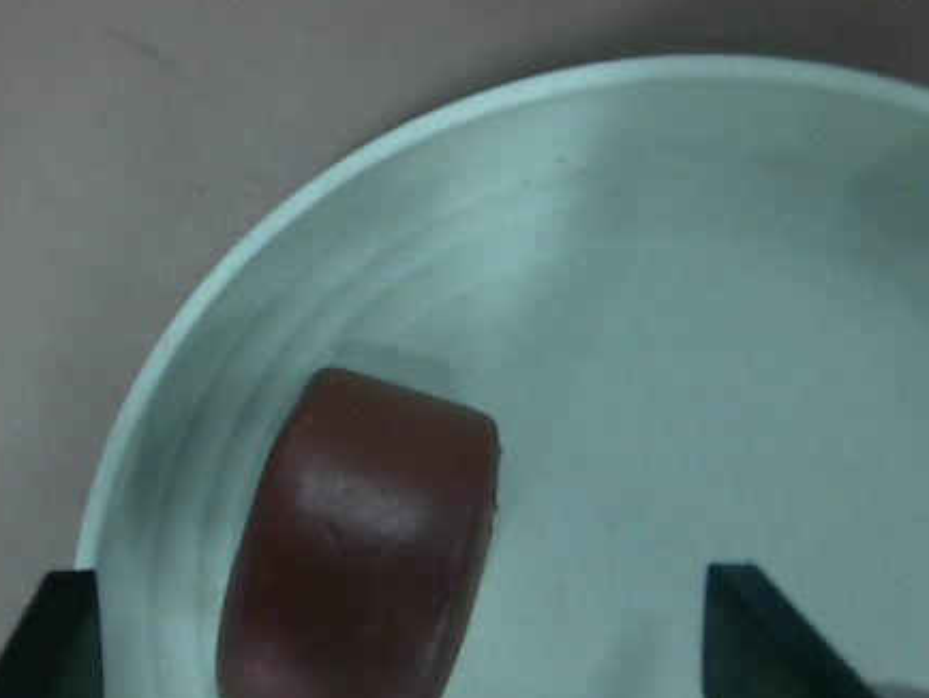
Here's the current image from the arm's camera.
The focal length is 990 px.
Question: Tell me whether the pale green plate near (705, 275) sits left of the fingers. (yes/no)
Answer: no

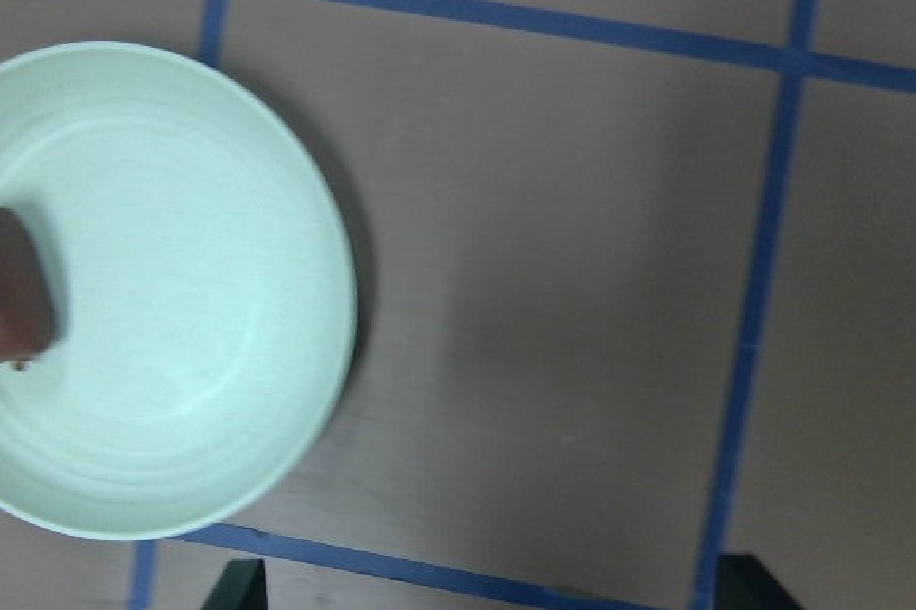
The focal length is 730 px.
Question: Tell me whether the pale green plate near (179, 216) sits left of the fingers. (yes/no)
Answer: yes

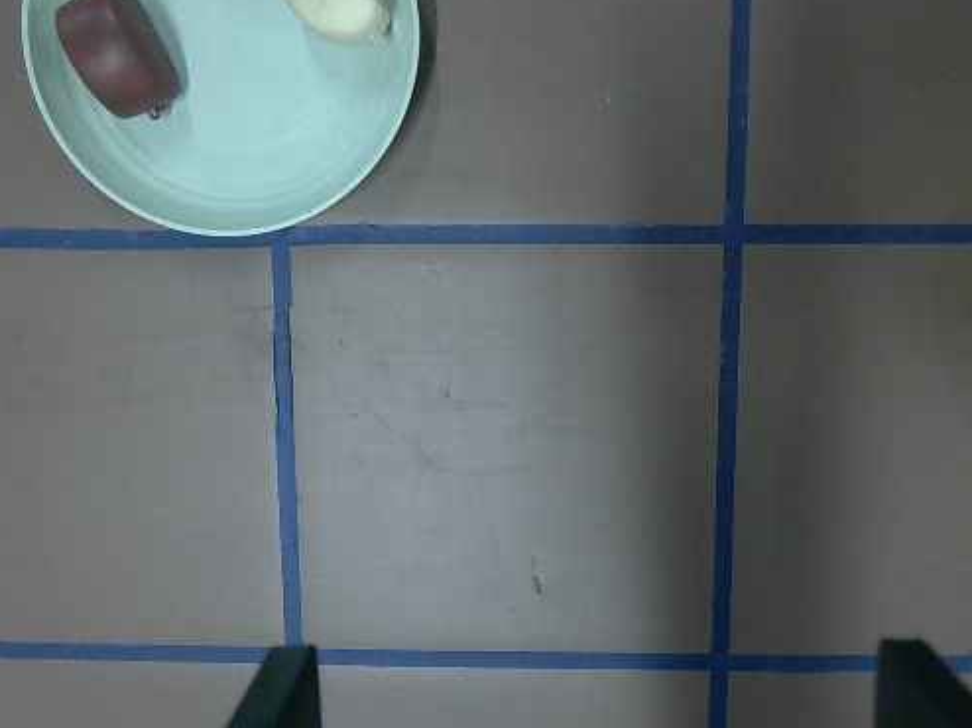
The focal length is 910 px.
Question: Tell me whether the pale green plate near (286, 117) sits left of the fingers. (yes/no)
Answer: yes

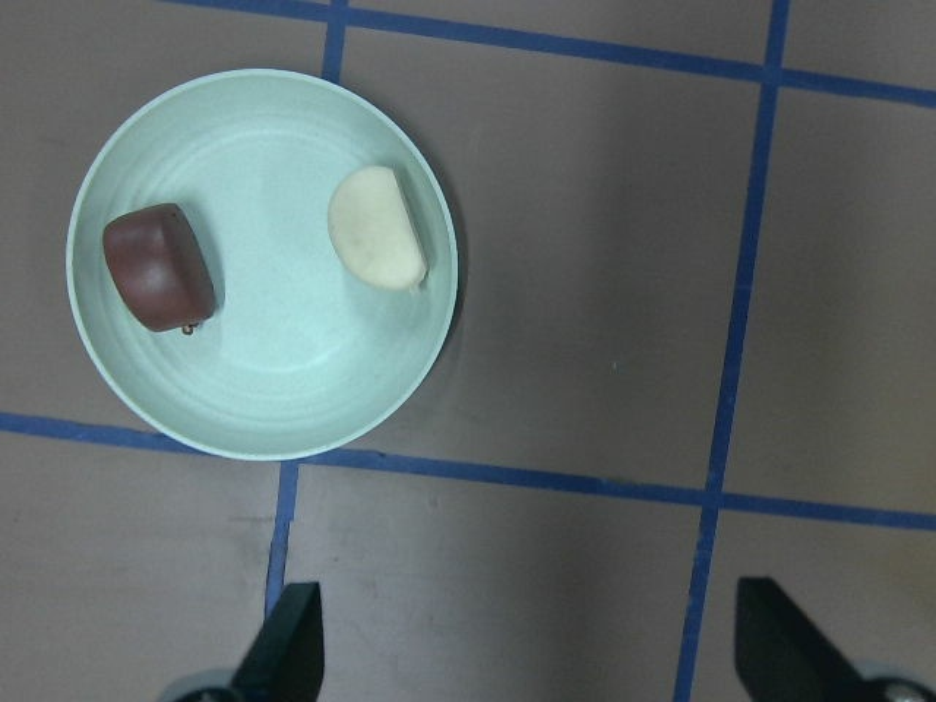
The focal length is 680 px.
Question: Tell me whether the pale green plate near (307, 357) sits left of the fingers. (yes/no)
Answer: yes

